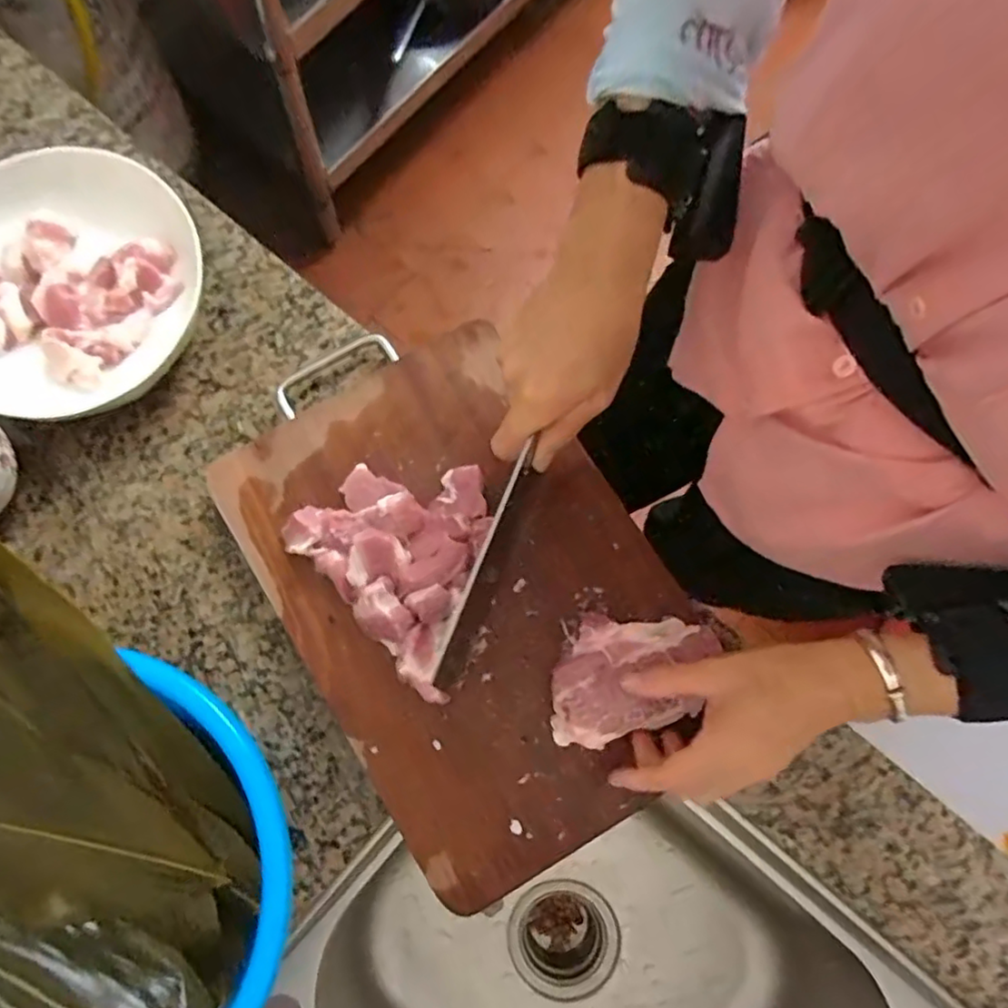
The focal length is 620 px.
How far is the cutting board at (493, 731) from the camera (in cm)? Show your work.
Edge pixels: (350, 381), (609, 829)
True size ≈ 38.3 cm
Apparent size = √((609 − 350)² + (829 − 381)²) = 517 px
Depth = focal length × true size ÷ apparent size = 620 × 38.3 ÷ 517 = 45.9 cm
